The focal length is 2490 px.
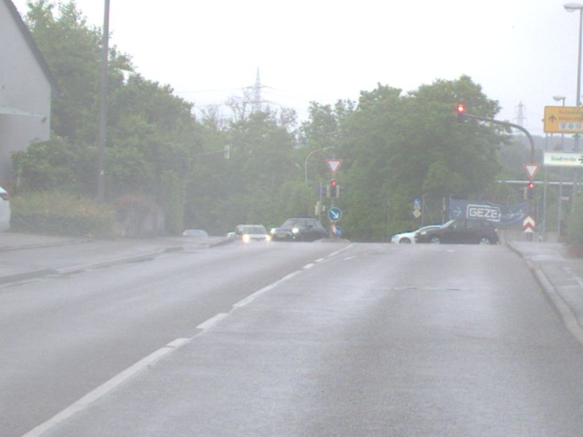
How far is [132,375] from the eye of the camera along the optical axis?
1861 centimetres

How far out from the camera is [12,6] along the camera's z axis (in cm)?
7068

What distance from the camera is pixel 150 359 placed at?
2027 cm

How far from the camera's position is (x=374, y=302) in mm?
29825

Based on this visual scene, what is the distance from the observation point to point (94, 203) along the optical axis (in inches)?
2235

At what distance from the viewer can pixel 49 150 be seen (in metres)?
66.3
